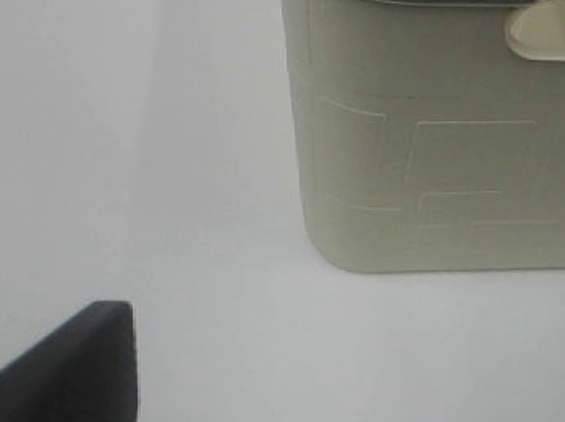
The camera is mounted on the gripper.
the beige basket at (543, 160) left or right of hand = right
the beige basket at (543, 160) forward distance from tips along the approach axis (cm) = 19.0
